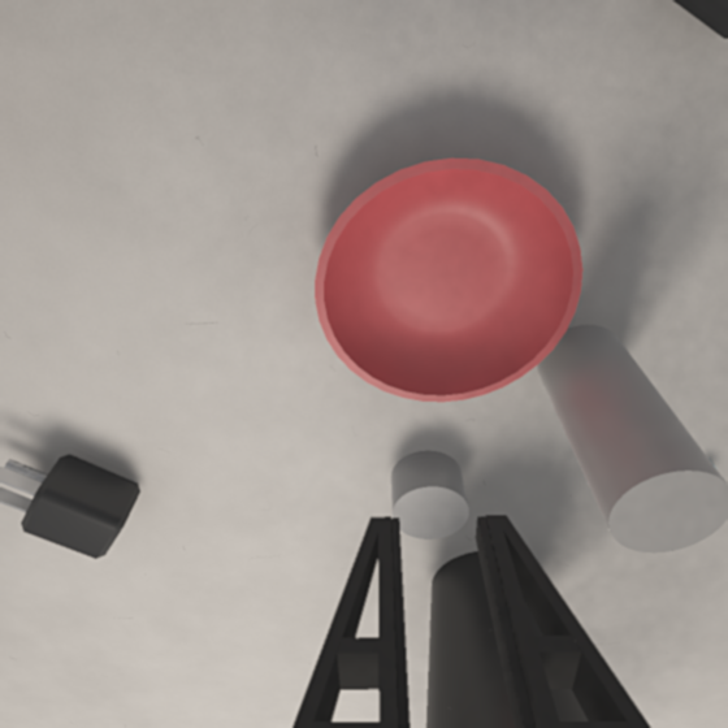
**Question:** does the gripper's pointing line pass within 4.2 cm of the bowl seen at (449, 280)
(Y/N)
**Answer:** Y.

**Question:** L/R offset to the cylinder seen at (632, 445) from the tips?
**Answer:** 6.0 cm right.

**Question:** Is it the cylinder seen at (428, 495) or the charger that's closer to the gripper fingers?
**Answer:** The cylinder.

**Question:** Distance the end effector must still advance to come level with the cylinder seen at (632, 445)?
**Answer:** 4.5 cm.

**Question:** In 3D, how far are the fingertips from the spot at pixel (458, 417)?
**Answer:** 12.7 cm.

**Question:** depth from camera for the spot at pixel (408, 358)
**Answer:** 20.6 cm.

